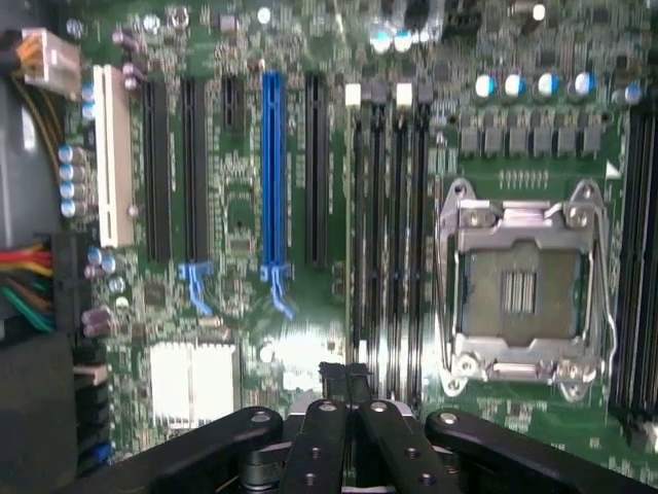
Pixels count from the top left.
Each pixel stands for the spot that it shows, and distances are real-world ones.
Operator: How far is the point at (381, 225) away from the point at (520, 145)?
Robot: 0.071 meters
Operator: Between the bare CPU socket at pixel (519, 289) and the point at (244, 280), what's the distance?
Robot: 0.134 meters
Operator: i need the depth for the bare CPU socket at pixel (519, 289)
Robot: 0.188 meters
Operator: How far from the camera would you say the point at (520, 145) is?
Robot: 0.179 meters
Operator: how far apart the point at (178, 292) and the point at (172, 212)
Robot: 0.042 meters
